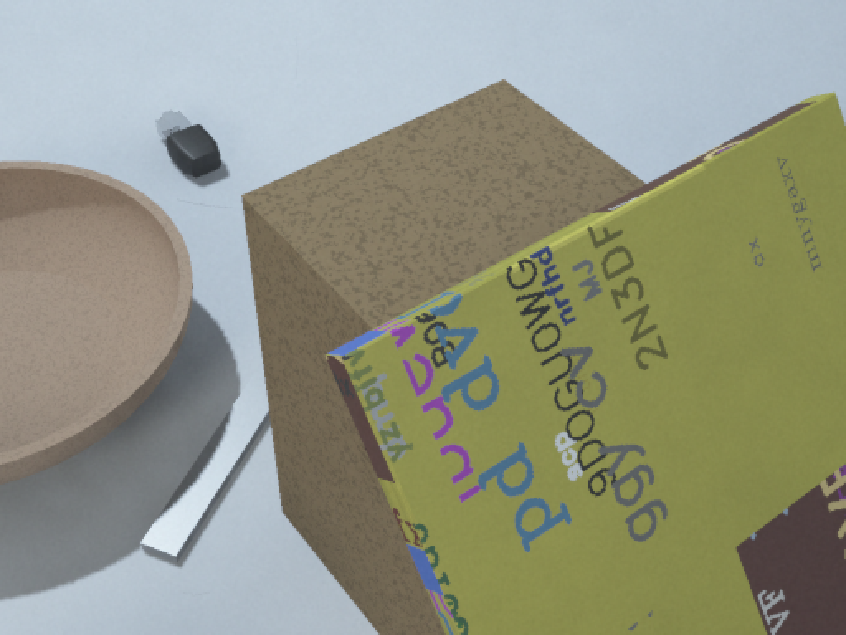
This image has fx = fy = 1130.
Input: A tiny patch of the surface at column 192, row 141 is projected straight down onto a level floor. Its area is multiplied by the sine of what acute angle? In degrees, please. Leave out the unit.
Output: 88
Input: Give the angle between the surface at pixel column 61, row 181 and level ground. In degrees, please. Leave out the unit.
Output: 80
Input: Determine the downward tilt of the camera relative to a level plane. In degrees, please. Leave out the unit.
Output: 46
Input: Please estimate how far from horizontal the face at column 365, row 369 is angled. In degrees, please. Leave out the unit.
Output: 51
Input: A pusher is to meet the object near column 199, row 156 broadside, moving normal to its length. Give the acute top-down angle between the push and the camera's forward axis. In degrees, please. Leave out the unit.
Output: 55
